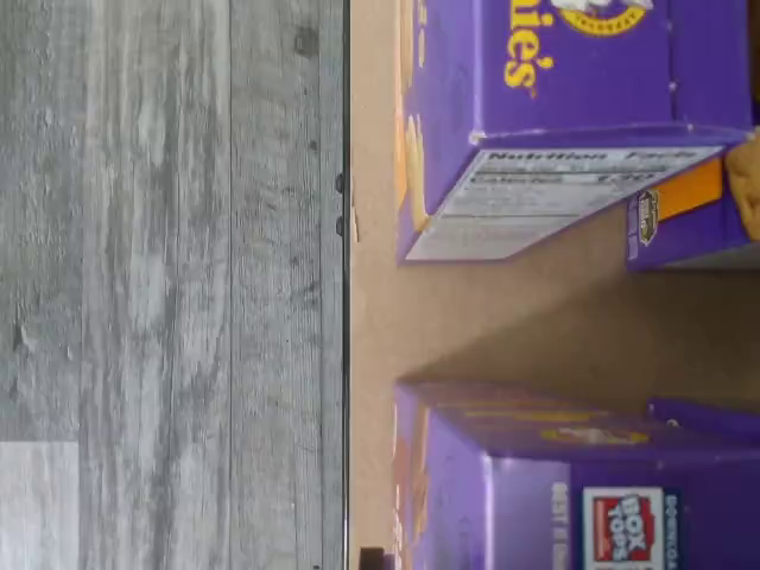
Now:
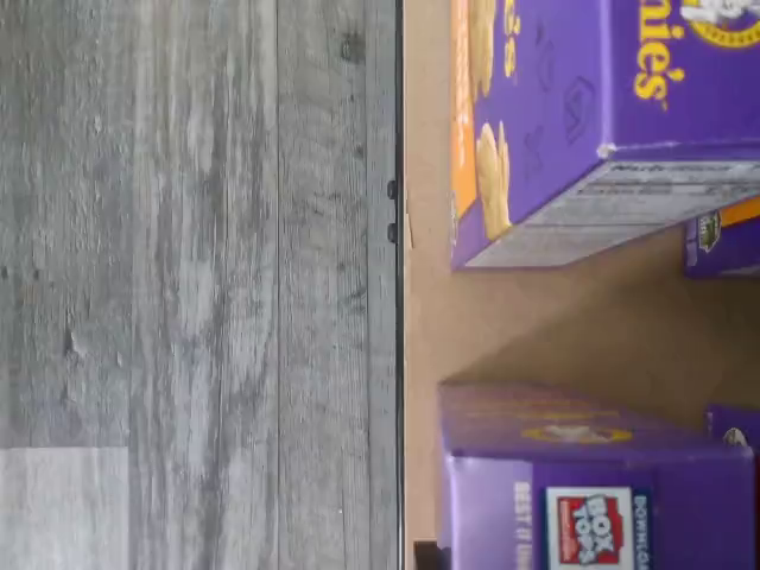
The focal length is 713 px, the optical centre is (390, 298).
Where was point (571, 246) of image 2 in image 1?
[500, 238]
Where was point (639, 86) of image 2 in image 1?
[508, 74]
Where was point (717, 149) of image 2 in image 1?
[586, 136]
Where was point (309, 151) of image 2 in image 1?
[262, 145]
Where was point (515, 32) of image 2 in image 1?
[424, 23]
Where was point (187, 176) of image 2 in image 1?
[138, 169]
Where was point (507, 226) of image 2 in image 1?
[425, 217]
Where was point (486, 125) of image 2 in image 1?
[410, 117]
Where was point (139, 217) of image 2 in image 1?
[90, 211]
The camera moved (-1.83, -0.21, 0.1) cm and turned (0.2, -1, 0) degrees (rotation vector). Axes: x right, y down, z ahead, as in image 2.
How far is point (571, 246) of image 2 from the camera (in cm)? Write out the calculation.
Match in image 1: (500, 238)
Lens distortion: small
Corrected for the turn = (500, 238) rotated by (-0.2, 1, 0) degrees = (513, 240)
Shift in x = 513 - 571 = -58 px
Pixels from centre = 513 - 390 = 123 px
Depth = (focal length * move right - pixels from centre * move ahead) / shift = (713 * (-1.83) - 123 * 0.1) / (-58) = (-1304.79 - 12.3) / (-58) = -1317.09 / (-58) = 22.7 cm
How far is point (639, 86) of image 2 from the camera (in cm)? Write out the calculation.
Match in image 1: (508, 74)
Lens distortion: small
Corrected for the turn = (508, 74) rotated by (-0.2, 1, 0) degrees = (521, 76)
Shift in x = 521 - 639 = -118 px
Pixels from centre = 521 - 390 = 131 px
Depth = (focal length * move right - pixels from centre * move ahead) / shift = (713 * (-1.83) - 131 * 0.1) / (-118) = (-1304.79 - 13.1) / (-118) = -1317.89 / (-118) = 11.2 cm
